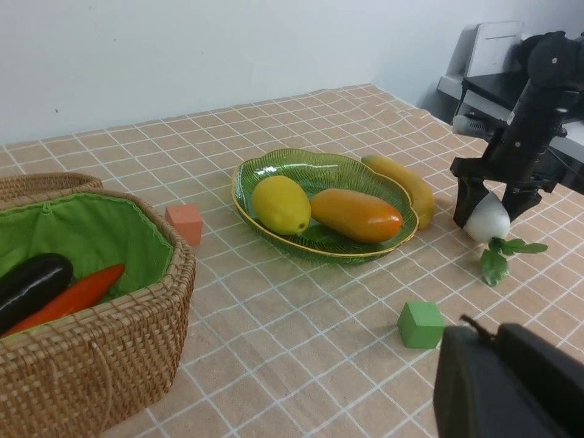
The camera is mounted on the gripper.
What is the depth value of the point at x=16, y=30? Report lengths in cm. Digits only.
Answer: 71.5
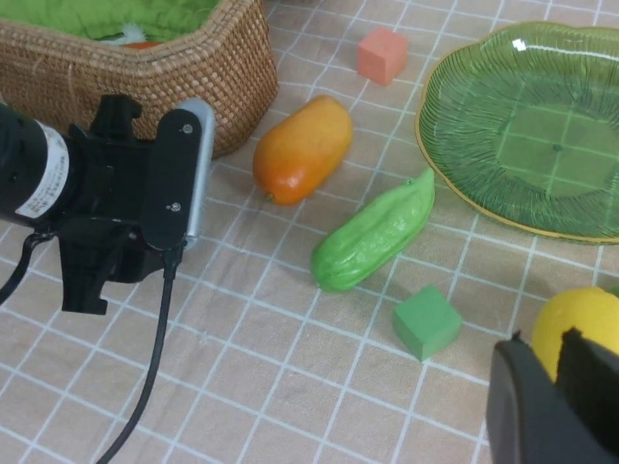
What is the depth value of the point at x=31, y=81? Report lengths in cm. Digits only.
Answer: 51.4
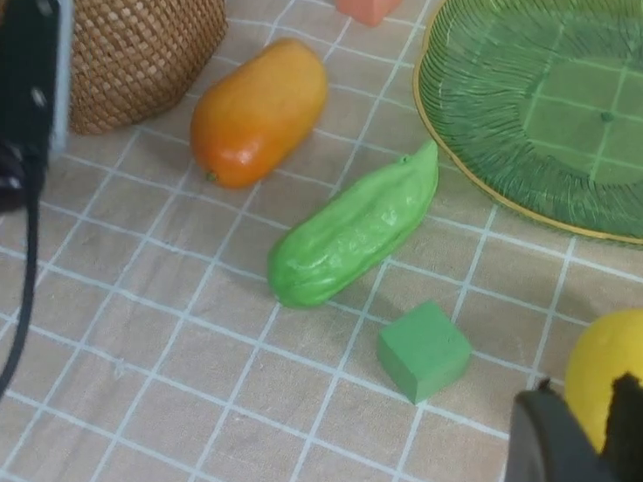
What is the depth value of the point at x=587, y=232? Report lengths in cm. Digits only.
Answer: 44.3
